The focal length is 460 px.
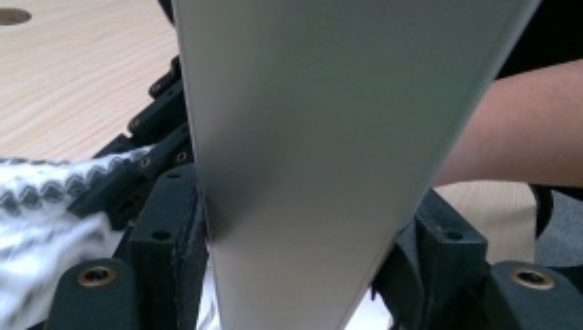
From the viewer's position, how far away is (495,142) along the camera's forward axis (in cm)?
24.1

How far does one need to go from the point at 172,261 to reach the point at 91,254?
0.485 ft

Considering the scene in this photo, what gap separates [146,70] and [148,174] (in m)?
0.241

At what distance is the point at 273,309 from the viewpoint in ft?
0.431

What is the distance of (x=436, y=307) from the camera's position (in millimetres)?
81

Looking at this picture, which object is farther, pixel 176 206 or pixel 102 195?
pixel 102 195

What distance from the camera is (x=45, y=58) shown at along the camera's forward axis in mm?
392

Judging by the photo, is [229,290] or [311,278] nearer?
[311,278]

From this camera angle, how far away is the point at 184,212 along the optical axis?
0.085 m

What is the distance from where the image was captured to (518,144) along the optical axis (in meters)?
0.242

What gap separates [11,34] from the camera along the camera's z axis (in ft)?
1.366

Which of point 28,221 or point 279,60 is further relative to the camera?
point 28,221

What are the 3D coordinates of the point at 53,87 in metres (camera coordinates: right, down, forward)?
(-0.194, -0.063, 0.356)

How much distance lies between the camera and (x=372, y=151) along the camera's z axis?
6.7cm

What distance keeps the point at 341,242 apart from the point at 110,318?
43 millimetres

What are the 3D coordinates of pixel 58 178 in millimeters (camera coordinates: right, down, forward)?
(-107, 6, 199)

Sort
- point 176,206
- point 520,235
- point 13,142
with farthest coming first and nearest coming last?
point 520,235 > point 13,142 > point 176,206

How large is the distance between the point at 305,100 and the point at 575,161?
9.08 inches

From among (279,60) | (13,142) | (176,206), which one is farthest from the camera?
(13,142)

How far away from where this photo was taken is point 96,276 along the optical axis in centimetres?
7.0

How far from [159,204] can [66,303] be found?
2.9 cm

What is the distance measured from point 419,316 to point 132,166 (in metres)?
0.154

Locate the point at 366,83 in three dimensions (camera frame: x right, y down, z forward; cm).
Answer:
(0.9, -1.0, 5.9)
